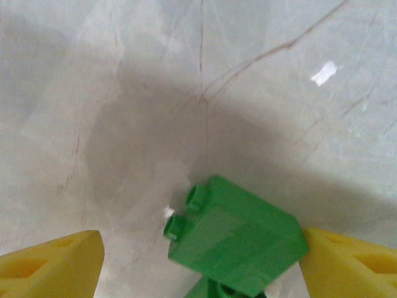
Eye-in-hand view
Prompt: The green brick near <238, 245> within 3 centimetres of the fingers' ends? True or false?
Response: true

